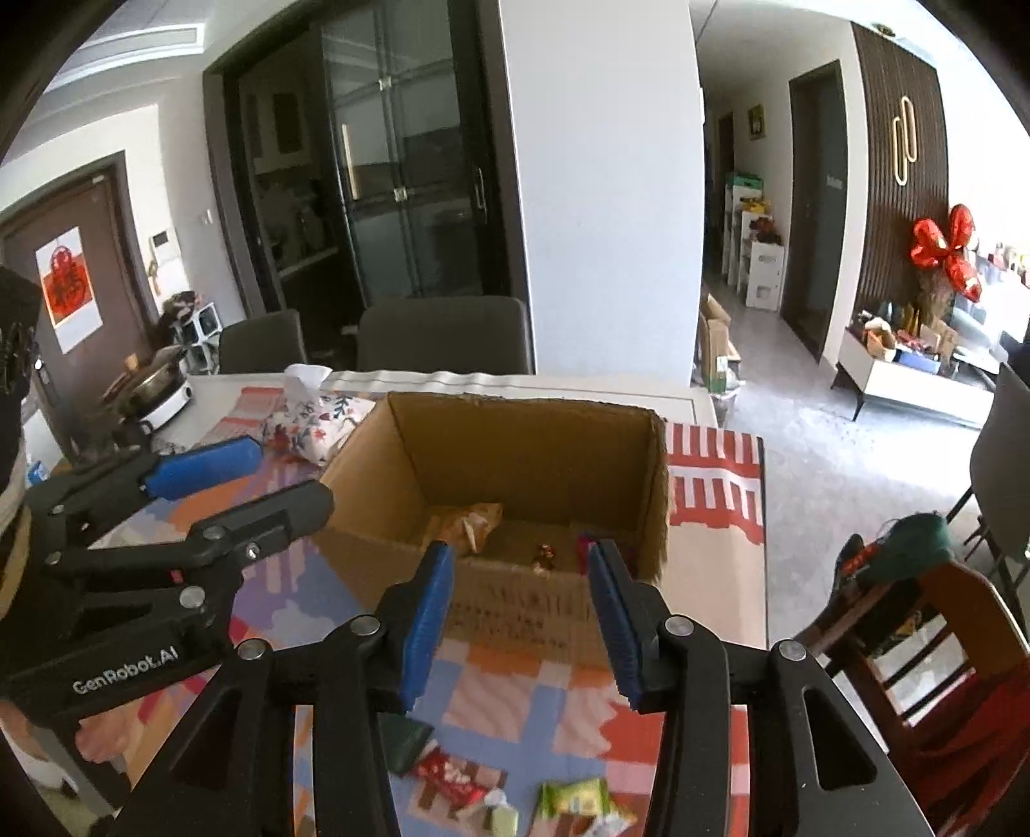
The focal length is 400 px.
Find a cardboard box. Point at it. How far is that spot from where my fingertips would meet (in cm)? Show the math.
Where the fingertips would meet: pixel (524, 552), depth ≈ 12.9 cm
Cardboard box: pixel (570, 469), depth ≈ 32.8 cm
Forward = object depth - fingertip depth = 32.8 - 12.9 = 19.9 cm
Right of the fingertips ≈ 4.0 cm
Down from the fingertips ≈ -1.5 cm
Total distance = sqrt(forward^2 + right^2 + down^2) = sqrt(19.9^2 + 4.0^2 + (-1.5)^2) = 20.4 cm
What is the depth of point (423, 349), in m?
0.720
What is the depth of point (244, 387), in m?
0.727
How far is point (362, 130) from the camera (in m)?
1.094
